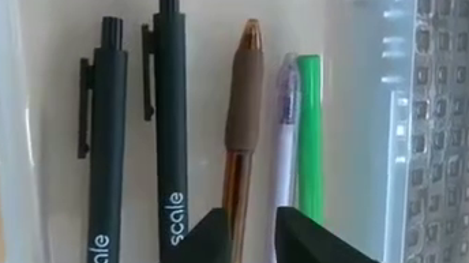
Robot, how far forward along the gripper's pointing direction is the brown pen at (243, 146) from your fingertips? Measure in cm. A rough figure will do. About 6 cm, forward only.
